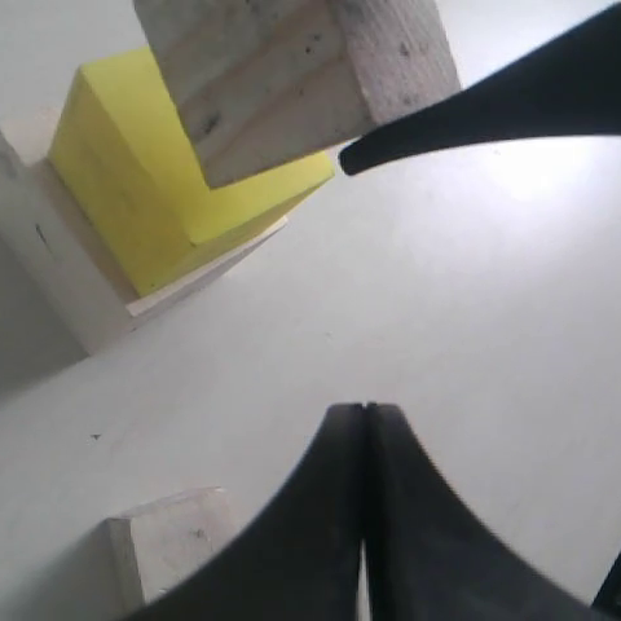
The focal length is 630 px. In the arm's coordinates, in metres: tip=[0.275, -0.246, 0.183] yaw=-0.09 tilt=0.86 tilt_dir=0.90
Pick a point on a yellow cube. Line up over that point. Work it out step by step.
Yellow cube: at (148, 181)
Spot straight below the gripper: (116, 475)
Offset right in the picture ≈ -0.032 m (as if seen from straight overhead; perspective puts the point's pixel right of the landing spot)
Offset up in the picture ≈ 0.077 m
Picture right, in the arm's axes = (cos(yaw), sin(yaw)) = (cos(-0.09), sin(-0.09)) = (0.996, -0.090)
Picture up, in the arm's axes = (-sin(yaw), cos(yaw)) = (0.090, 0.996)
Move = offset right · picture right + offset up · picture up = -0.032 · (0.996, -0.090) + 0.077 · (0.090, 0.996) = (-0.025, 0.080) m
Goal = tip + move = (0.275, -0.246) + (-0.025, 0.080) = (0.250, -0.166) m
Length of the move = √((-0.025)² + 0.080²) = 0.084 m
Lined up already (within 0.02 m)? 0.084 ≥ 0.02, so no
